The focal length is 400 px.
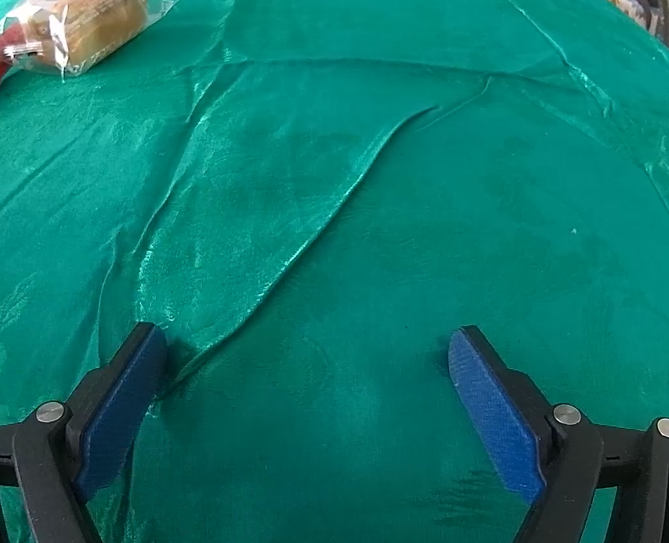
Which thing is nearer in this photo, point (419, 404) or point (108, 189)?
point (419, 404)

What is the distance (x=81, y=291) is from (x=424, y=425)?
0.123 m

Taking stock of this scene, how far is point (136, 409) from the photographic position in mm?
90

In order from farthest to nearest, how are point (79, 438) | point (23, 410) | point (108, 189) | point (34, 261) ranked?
point (108, 189), point (34, 261), point (23, 410), point (79, 438)

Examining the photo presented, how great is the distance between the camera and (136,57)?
20.4 centimetres

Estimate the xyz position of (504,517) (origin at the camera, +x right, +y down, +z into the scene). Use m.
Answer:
(0.051, 0.074, 0.096)

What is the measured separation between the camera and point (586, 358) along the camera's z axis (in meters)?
0.122

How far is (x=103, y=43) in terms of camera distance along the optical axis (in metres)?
0.190

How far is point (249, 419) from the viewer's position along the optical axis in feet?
0.357

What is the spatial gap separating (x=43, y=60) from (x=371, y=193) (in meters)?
0.233

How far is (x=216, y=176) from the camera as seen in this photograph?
0.154 m

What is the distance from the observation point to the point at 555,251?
0.472ft

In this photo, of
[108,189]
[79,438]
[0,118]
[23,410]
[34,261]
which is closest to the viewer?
[79,438]

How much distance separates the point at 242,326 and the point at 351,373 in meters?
0.037

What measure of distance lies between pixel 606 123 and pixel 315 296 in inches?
8.22

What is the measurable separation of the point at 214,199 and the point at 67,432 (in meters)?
0.105

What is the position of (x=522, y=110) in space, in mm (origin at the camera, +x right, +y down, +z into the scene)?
(105, -85, 191)

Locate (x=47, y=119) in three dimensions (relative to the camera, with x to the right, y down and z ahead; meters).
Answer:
(-0.162, -0.082, 0.173)

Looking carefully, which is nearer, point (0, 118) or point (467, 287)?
point (467, 287)

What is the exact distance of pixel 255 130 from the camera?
16.9cm

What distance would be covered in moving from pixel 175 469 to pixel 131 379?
0.105ft

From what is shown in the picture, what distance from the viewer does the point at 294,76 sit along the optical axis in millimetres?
193

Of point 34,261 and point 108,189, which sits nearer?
point 34,261
